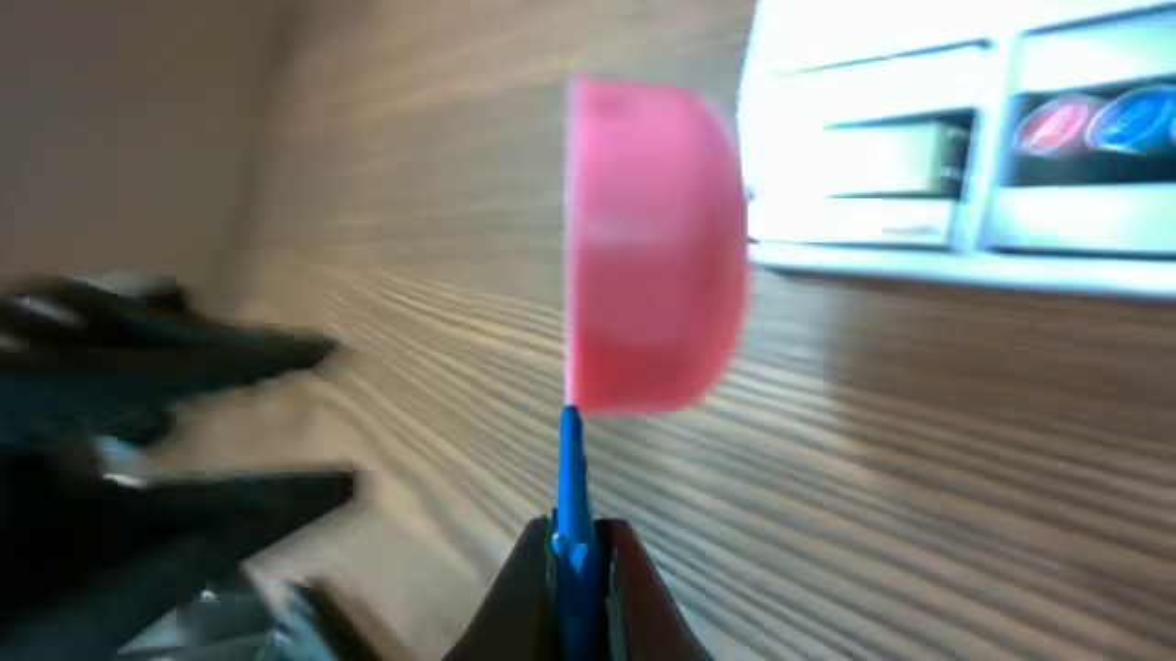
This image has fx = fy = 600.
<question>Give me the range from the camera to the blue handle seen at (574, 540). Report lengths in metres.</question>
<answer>0.080 metres</answer>
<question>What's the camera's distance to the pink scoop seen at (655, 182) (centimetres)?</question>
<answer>9.7 centimetres</answer>
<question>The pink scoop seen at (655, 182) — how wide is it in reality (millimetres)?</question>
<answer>31 millimetres</answer>
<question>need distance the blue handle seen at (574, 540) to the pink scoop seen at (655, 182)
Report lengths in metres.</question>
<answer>0.056 metres</answer>
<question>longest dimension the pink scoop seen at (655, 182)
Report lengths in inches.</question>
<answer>2.3 inches</answer>
